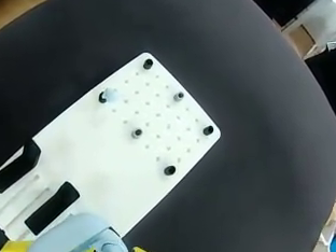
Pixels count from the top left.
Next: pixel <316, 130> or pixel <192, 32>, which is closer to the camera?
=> pixel <192, 32>
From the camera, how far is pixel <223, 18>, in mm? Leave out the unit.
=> 423
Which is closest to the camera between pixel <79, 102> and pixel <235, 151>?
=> pixel <79, 102>
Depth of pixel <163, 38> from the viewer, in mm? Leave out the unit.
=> 348
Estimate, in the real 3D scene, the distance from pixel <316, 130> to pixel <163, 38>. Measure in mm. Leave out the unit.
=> 381
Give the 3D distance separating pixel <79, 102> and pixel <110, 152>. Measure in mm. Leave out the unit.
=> 72
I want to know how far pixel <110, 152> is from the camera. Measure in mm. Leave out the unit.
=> 260
